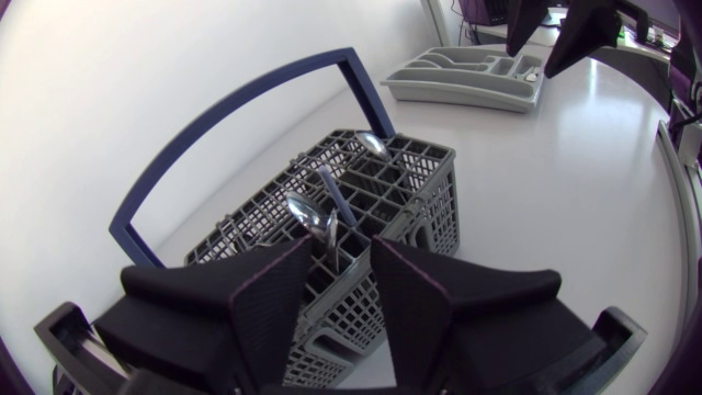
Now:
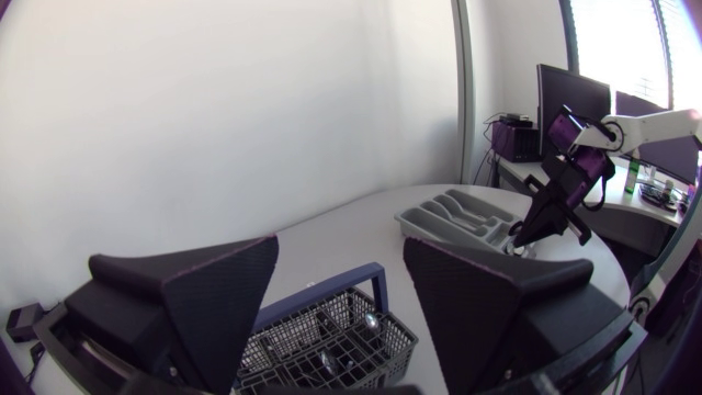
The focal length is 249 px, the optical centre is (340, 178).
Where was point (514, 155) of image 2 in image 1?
[490, 18]
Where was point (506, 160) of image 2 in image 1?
[483, 26]
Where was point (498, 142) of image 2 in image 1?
[469, 10]
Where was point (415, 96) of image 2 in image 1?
out of view
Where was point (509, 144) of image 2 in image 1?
[481, 8]
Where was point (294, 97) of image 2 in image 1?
[232, 12]
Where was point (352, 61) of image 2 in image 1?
out of view
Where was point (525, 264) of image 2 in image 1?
on the gripper
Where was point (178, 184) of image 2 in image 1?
[142, 142]
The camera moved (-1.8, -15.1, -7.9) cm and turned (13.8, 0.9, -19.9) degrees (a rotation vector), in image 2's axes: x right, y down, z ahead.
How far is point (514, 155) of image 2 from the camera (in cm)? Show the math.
Same point in image 1: (490, 18)
Lens distortion: too large to triangulate
Depth ≈ 111.8 cm
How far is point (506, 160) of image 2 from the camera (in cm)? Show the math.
Same point in image 1: (483, 26)
Lens distortion: too large to triangulate
Depth ≈ 118.1 cm
